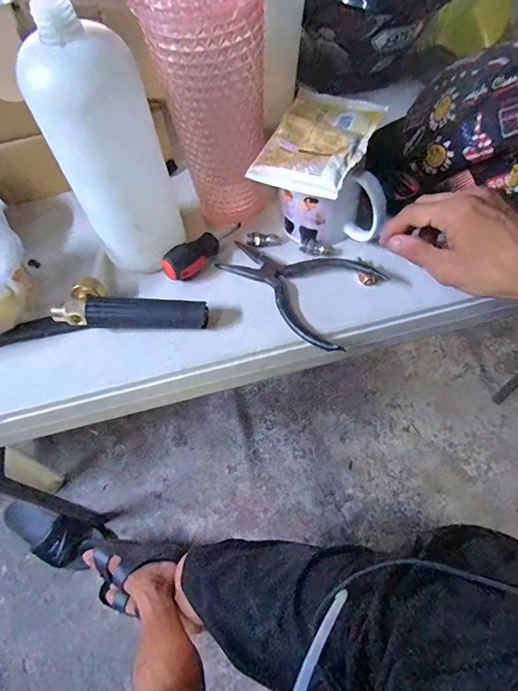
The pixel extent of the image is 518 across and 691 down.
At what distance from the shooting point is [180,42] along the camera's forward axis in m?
0.307

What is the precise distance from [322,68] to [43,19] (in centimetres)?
35.9

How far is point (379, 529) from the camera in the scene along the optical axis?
3.131 feet

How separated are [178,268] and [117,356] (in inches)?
4.02

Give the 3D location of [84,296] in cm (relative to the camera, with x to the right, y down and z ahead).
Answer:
(-16.2, -4.5, 39.5)

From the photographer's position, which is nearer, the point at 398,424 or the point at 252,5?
the point at 252,5

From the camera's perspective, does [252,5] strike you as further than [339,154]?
No

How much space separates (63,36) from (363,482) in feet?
3.196

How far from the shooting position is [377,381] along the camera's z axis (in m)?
1.120

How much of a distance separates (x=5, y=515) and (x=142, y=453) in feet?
1.142

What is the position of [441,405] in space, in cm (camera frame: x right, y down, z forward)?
(46.9, 15.6, 108.3)

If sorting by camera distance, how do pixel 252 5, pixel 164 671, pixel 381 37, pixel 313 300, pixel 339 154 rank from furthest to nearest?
1. pixel 164 671
2. pixel 381 37
3. pixel 313 300
4. pixel 339 154
5. pixel 252 5

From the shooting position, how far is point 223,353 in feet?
1.277

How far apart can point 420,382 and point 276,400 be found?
382 mm

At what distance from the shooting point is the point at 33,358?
392 mm

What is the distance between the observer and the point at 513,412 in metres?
1.065

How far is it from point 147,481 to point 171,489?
63mm

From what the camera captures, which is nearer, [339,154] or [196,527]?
[339,154]

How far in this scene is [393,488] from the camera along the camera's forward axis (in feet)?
3.263

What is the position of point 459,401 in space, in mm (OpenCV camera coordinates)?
(516, 146, 1086)

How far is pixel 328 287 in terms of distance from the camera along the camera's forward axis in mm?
418

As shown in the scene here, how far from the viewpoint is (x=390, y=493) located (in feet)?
3.247

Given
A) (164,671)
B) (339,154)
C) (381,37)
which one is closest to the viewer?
(339,154)
